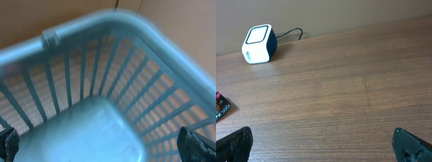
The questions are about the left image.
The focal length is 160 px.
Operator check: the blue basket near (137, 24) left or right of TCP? Going by the photo, right.
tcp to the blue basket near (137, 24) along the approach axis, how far 9 in along the approach axis.
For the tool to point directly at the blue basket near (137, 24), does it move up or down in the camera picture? Up, in the camera frame.
